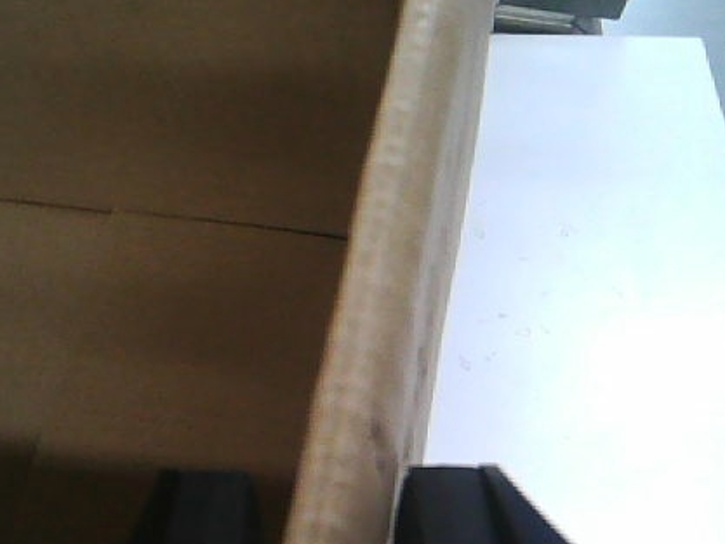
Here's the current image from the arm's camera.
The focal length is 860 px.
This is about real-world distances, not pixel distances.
The Euclidean distance from the point at <724, 503> to the point at <505, 42> measures 0.43 meters.
The range from the camera to the point at <724, 503> is 0.50 meters.
The 3D distance between the point at <418, 58> and the point at <23, 397> comes to 0.27 meters.
The image puts the point at <223, 249> at a depth of 0.37 meters.
